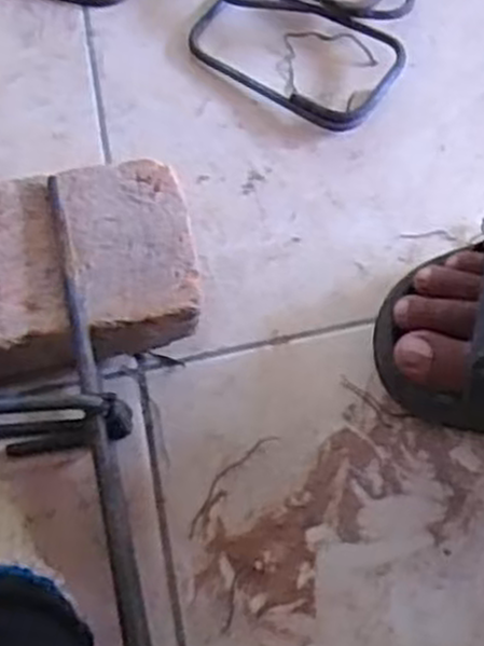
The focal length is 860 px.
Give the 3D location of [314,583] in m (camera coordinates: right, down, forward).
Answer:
(0.037, 0.133, 0.442)

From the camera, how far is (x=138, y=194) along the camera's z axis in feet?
1.558

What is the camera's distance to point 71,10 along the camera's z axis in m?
0.602

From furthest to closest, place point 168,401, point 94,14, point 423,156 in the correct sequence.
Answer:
point 94,14 > point 423,156 > point 168,401

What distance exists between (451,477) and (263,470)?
0.101 metres

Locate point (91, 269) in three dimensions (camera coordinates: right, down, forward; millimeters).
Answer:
(-79, -29, 455)

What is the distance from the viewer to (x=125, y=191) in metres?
0.476

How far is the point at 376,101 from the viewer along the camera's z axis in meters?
0.546

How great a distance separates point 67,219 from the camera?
18.24 inches

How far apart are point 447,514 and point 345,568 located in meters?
0.061

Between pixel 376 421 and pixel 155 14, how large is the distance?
0.327 m

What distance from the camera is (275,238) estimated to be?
0.524m

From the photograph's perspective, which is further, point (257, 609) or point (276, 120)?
point (276, 120)

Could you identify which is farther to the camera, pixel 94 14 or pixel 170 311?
pixel 94 14

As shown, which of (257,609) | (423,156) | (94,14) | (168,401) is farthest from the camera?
(94,14)

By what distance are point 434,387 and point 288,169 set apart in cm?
17.5

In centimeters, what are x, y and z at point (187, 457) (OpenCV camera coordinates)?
(-2.9, 7.3, 47.1)

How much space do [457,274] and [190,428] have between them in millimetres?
170

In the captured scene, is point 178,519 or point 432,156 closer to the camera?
point 178,519

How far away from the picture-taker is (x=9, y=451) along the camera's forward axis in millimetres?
473

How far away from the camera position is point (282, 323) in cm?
50.3

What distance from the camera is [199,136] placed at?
555 mm

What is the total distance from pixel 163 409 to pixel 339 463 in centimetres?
10.2
